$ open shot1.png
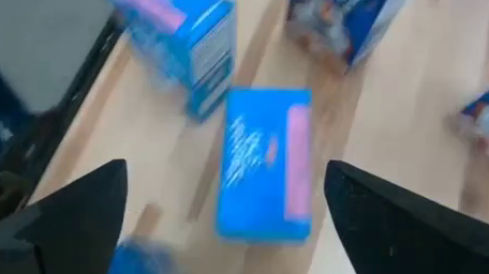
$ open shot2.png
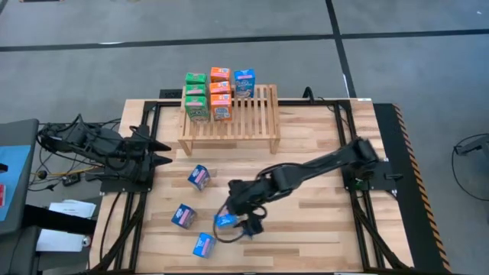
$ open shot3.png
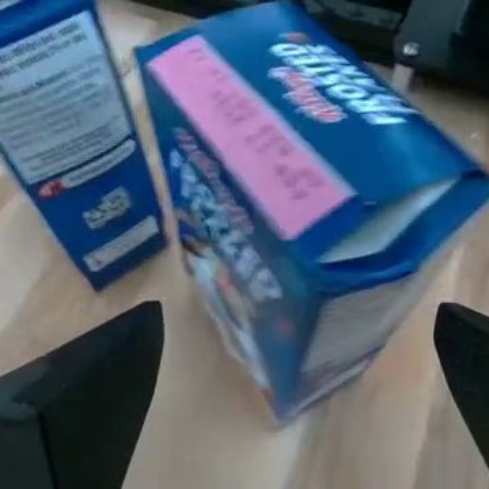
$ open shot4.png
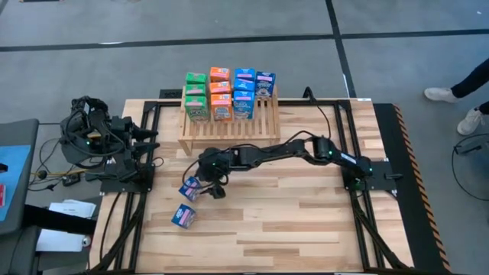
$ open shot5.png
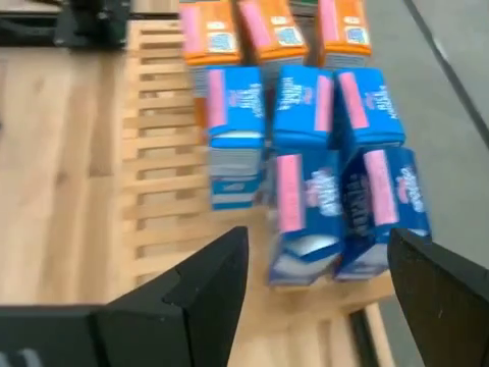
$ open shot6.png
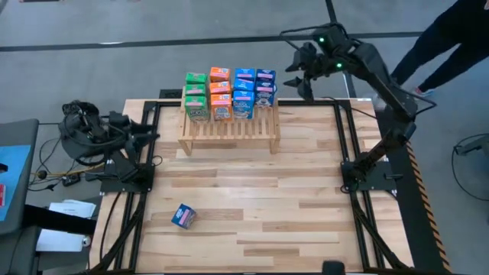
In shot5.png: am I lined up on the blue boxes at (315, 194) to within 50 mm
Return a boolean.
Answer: true
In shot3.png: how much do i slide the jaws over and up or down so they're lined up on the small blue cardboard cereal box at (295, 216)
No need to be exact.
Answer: The gripper is lined up with the small blue cardboard cereal box at (295, 216) once it moves 5 mm left and 34 mm up.
